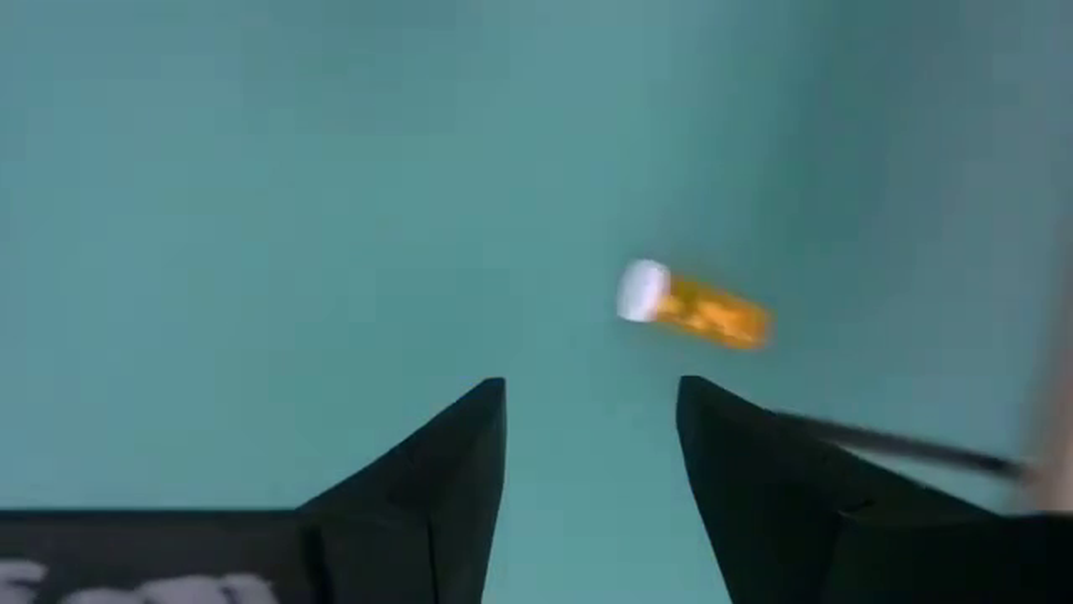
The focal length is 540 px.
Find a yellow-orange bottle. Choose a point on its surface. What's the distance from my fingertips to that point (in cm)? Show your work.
Where the fingertips would meet: at (591, 396), depth ≈ 10.9 cm
Yellow-orange bottle: at (664, 299), depth ≈ 25.2 cm
Ahead = object depth - fingertip depth = 25.2 - 10.9 = 14.3 cm
Right of the fingertips ≈ 4.8 cm
Down from the fingertips ≈ -2.1 cm
Distance = √(ahead² + right² + down²) = √(14.3² + 4.8² + (-2.1)²) = 15.2 cm
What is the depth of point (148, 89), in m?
0.21
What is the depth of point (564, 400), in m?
0.25
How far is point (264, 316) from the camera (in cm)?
22.1
